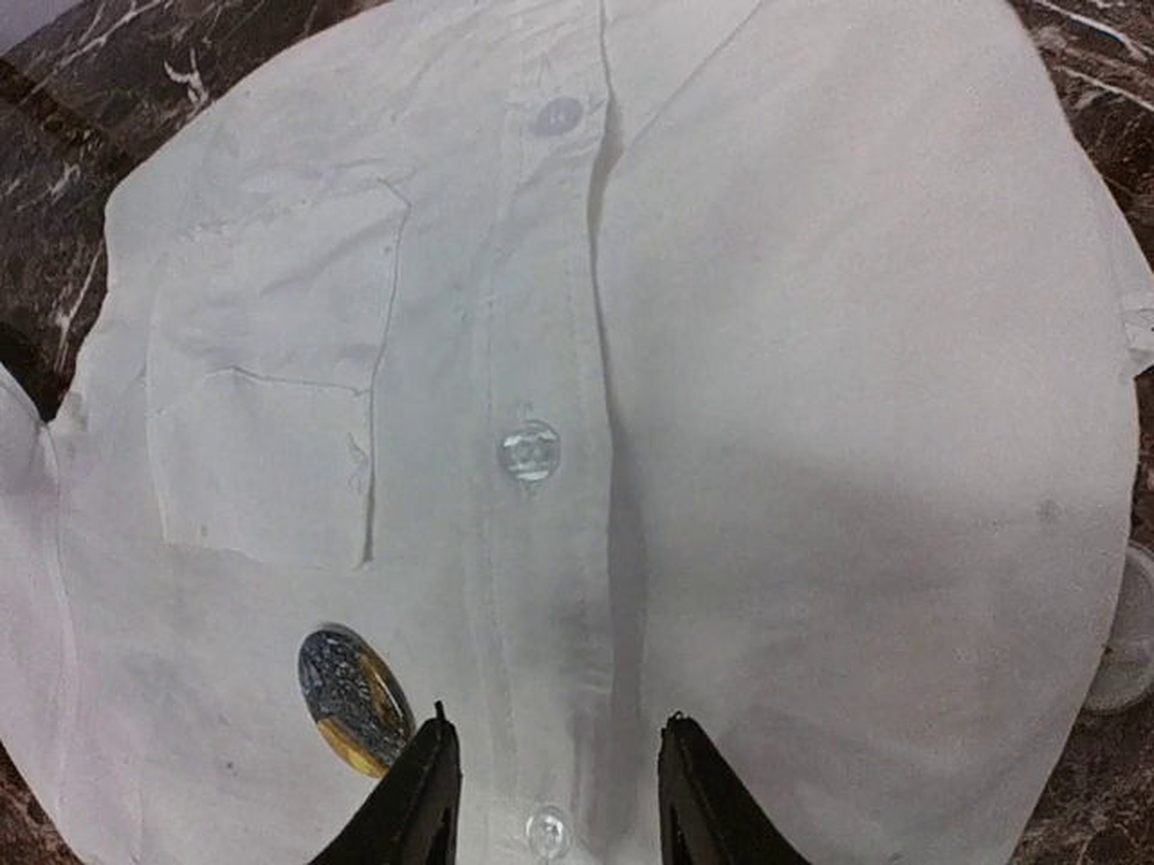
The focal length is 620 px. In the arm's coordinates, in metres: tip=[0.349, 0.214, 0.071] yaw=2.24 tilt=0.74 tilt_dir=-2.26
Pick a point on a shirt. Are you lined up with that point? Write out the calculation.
Shirt: at (363, 409)
Going straight down, the gripper lands at: (590, 717)
Gap right in the image ≈ -0.058 m
Gap up in the image ≈ 0.072 m
Image right, in the arm's axes = (cos(yaw), sin(yaw)) = (cos(2.24), sin(2.24)) = (-0.620, 0.784)
Image up, in the arm's axes = (-sin(yaw), cos(yaw)) = (-0.784, -0.620)
Move = gap right * image right + gap up * image up = -0.058 * (-0.620, 0.784) + 0.072 * (-0.784, -0.620) = (-0.020, -0.090) m
Target = tip + move = (0.349, 0.214) + (-0.020, -0.090) = (0.329, 0.124) m
Distance to move = sqrt((-0.020)^2 + (-0.090)^2) = 0.092 m
Lined up (within 0.02 m)? 0.092 >= 0.02, so no
